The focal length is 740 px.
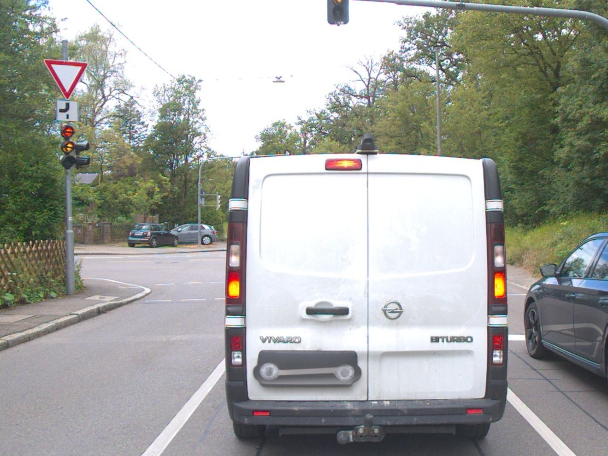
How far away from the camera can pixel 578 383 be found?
7.04 m

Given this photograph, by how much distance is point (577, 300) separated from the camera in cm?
702

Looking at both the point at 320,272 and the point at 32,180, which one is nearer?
the point at 320,272

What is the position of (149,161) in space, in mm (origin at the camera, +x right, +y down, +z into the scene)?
(-13329, -5511, 65763)

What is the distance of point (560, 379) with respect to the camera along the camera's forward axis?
726cm

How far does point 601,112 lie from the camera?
22808mm

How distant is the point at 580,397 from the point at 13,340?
699 centimetres

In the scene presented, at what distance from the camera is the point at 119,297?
15.6 m

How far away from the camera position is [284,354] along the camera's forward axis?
15.0 feet

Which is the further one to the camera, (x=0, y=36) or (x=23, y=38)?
(x=23, y=38)

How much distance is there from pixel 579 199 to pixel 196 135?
45.6 meters

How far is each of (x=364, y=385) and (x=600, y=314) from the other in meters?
3.07

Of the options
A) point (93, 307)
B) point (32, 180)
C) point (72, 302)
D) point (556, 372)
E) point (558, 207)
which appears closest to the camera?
point (556, 372)

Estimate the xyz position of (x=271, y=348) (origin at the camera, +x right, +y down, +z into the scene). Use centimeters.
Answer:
(-20, 71, 463)

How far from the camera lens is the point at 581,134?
25.3 m

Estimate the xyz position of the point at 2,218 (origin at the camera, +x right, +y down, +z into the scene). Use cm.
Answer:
(-601, -19, 1542)

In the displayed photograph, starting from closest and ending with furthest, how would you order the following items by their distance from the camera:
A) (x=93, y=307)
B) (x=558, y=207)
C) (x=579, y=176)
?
1. (x=93, y=307)
2. (x=579, y=176)
3. (x=558, y=207)

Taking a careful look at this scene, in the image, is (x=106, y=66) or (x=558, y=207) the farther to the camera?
(x=106, y=66)

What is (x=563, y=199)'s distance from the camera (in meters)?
28.2

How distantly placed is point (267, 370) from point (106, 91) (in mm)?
64447

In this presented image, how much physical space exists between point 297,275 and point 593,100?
21.5 m

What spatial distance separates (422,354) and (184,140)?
65416mm

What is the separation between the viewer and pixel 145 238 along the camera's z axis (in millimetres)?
45381
